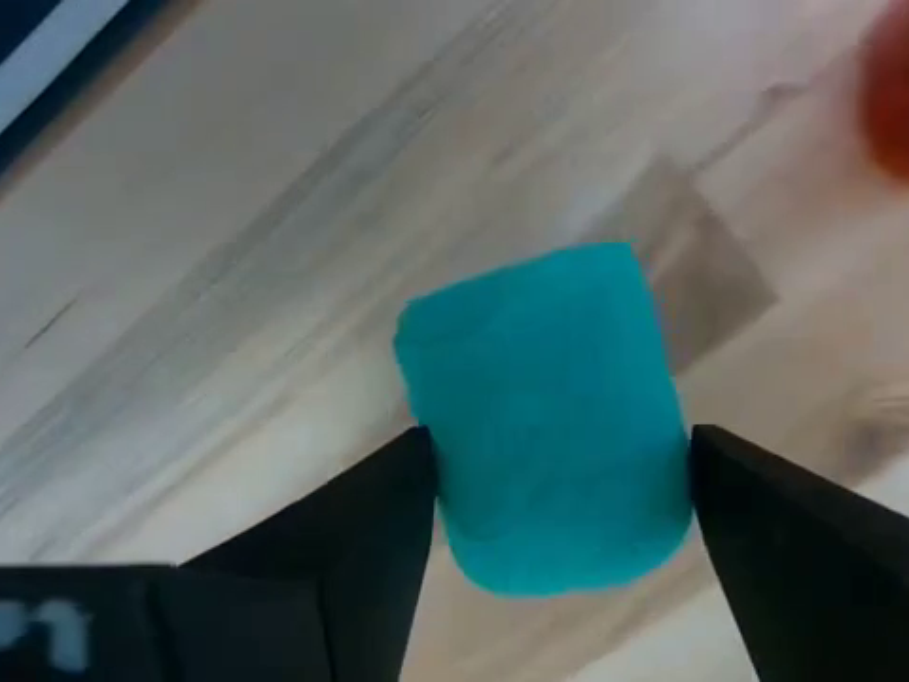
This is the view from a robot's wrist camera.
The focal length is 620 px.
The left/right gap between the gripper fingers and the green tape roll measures four millimetres left.
